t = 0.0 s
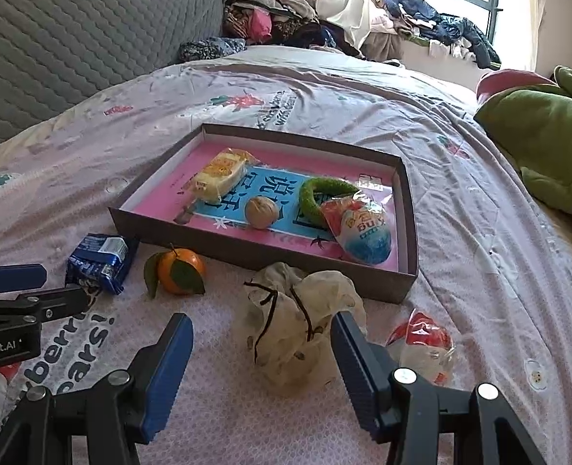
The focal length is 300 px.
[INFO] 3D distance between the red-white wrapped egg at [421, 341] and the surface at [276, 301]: 93 millimetres.
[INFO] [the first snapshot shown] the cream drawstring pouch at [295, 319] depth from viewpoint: 168 millimetres.
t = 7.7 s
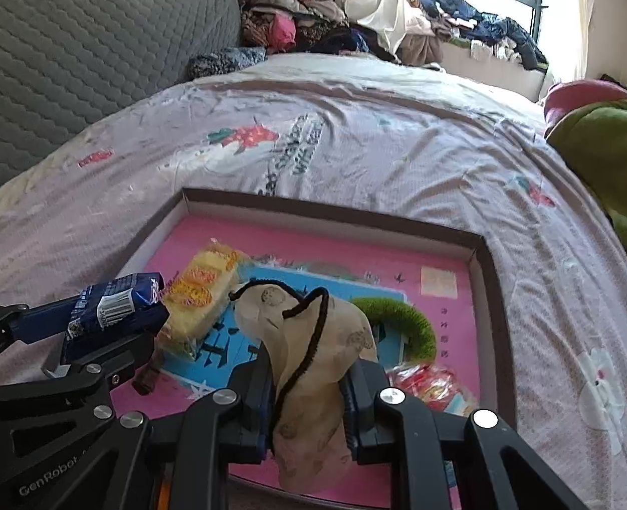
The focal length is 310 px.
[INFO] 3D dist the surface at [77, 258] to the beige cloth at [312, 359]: 292 millimetres.
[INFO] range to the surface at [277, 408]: 84 millimetres.
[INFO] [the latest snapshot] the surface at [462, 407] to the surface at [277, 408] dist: 92 millimetres.
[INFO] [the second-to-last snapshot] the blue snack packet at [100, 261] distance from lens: 218 millimetres.
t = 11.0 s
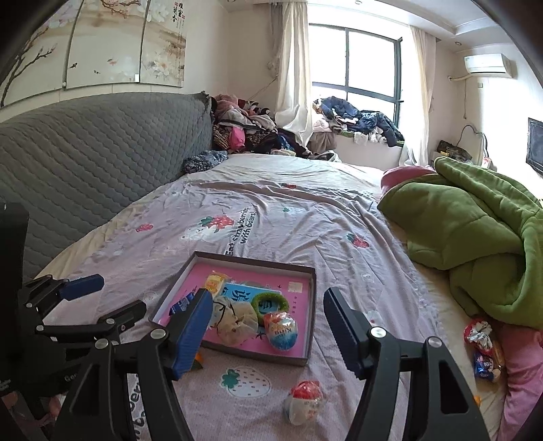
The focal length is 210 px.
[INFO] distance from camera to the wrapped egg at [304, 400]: 206 millimetres.
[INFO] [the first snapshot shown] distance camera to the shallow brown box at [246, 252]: 246 millimetres.
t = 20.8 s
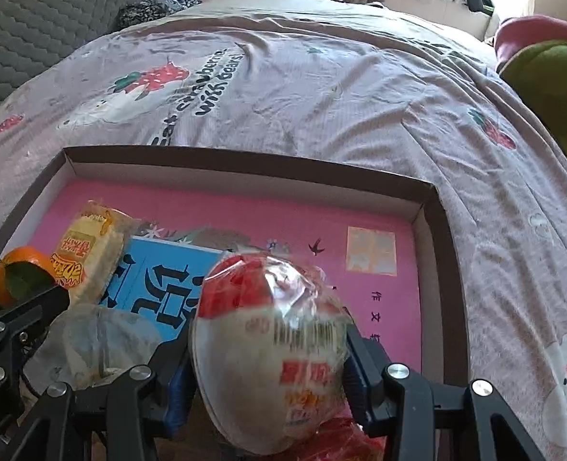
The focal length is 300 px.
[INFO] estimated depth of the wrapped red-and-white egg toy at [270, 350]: 74 millimetres.
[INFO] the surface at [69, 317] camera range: 108 millimetres.
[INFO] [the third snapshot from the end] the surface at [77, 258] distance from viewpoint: 248 millimetres.
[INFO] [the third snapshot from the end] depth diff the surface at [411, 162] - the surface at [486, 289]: 171 millimetres.
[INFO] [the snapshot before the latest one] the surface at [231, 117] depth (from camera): 1672 millimetres.
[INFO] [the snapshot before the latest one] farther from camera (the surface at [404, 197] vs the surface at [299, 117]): The surface at [299, 117].
